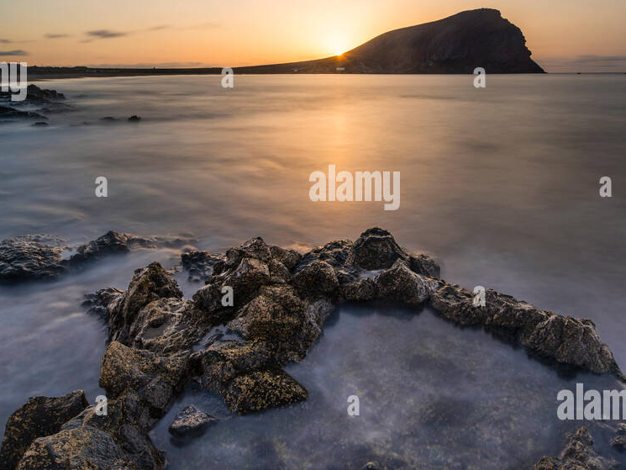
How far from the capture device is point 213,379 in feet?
12.9

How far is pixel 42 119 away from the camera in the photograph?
30784 mm

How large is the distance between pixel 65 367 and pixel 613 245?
31.4ft

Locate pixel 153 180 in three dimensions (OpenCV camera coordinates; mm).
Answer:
(-5348, -1883, 15255)

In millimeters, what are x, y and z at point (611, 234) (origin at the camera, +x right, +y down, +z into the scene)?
(6559, -18, 8784)

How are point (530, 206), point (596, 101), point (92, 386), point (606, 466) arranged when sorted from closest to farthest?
1. point (606, 466)
2. point (92, 386)
3. point (530, 206)
4. point (596, 101)

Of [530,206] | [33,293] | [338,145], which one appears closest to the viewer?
[33,293]

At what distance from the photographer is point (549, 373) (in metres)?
3.78

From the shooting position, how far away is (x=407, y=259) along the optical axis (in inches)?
235

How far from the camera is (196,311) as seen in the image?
4882mm

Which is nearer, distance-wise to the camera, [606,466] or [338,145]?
[606,466]

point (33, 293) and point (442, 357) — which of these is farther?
point (33, 293)

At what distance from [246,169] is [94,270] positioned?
952 cm

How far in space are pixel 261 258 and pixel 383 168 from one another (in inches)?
464

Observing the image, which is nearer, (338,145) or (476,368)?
(476,368)

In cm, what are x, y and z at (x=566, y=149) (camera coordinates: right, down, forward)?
(1155, -389, 1830)

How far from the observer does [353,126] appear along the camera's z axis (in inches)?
1148

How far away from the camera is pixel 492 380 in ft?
12.3

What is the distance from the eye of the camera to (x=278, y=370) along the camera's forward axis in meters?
4.00

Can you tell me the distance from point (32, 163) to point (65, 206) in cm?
730

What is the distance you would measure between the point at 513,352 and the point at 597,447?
112 centimetres

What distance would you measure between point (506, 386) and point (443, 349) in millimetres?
701

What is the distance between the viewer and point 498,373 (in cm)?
383
